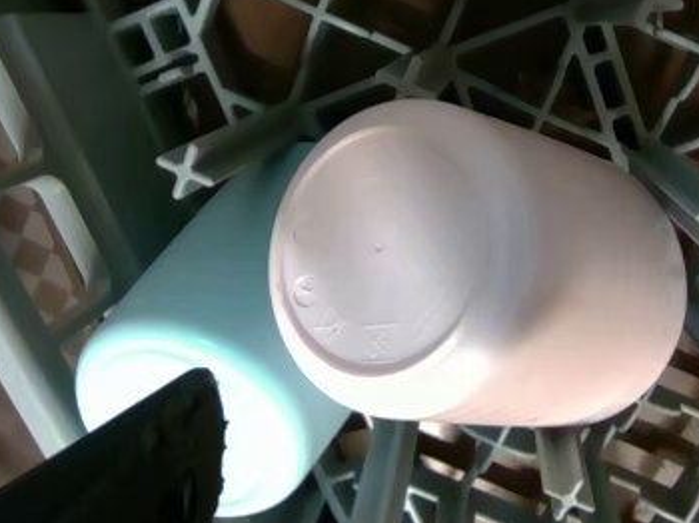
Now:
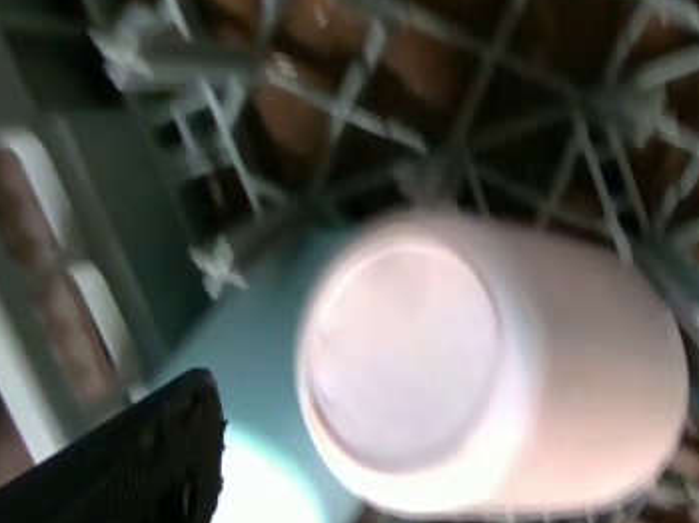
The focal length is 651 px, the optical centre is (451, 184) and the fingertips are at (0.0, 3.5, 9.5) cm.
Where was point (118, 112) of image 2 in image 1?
[77, 16]
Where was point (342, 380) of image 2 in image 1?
[315, 276]
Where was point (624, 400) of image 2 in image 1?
[620, 309]
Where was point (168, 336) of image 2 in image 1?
[141, 255]
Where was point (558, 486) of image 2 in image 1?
[550, 397]
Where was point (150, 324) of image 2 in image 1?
[121, 241]
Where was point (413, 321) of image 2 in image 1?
[391, 213]
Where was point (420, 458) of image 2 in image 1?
[400, 360]
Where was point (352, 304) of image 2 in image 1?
[325, 194]
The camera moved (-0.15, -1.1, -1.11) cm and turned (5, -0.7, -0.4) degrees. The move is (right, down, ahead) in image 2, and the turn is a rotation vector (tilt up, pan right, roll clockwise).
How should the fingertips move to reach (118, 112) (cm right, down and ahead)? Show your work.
Same point in image 1: (77, 16)
Lens distortion: small
With the camera's turn undone = (77, 16) rotated by (-5, 0.7, 0.4) degrees = (95, 74)
Shift in y = 74 - 112 = -38 px
Pixels from centre = 74 - 184 = -110 px
Depth = (focal length * move down - pixels from centre * move ahead) / shift = (651 * (-1.1) - (-110) * (-1.11)) / (-38) = (-716.1 - 122.1) / (-38) = -838.2 / (-38) = 22.1 cm
Right of the camera = (x - centre x) * depth / focal length = (118 - 451) * 22.1 / 651 = -11.3 cm
Down from the camera = (y - centre y) * depth / focal length = (112 - 184) * 22.1 / 651 = -2.4 cm
Offset = (right, down, depth) - fingertips = (-11.3, -2.4, 22.1) - (0.0, 3.5, 9.5) = (-11.3, -5.9, 12.6) cm
Would closing now pinch that exact spot? no
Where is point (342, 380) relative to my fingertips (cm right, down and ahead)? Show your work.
Same point in image 1: (315, 276)
Lens distortion: small
With the camera's turn undone = (315, 276) rotated by (-5, 0.7, 0.4) degrees = (320, 334)
Shift in y = 334 - 380 = -46 px
Pixels from centre = 334 - 184 = 150 px
Depth = (focal length * move down - pixels from centre * move ahead) / shift = (651 * (-1.1) - 150 * (-1.11)) / (-46) = (-716.1 - (-166.5)) / (-46) = -549.6 / (-46) = 11.9 cm
Right of the camera = (x - centre x) * depth / focal length = (342 - 451) * 11.9 / 651 = -2.0 cm
Down from the camera = (y - centre y) * depth / focal length = (380 - 184) * 11.9 / 651 = 3.6 cm
Offset = (right, down, depth) - fingertips = (-2.0, 3.6, 11.9) - (0.0, 3.5, 9.5) = (-2.0, 0.1, 2.4) cm
Would closing now pinch that exact spot? no
